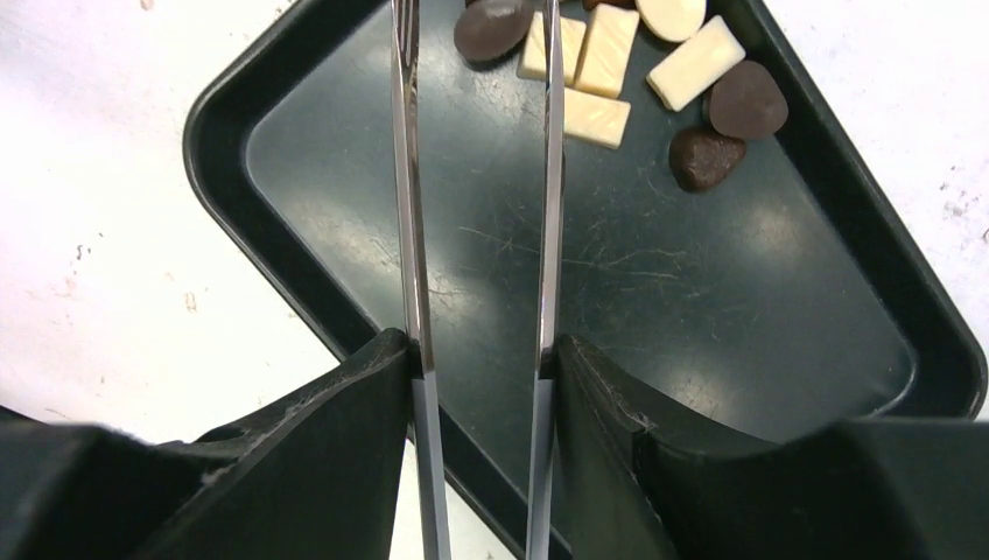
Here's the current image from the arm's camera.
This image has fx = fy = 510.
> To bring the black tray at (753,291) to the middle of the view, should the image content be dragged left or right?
left
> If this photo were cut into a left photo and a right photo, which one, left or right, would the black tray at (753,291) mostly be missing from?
left
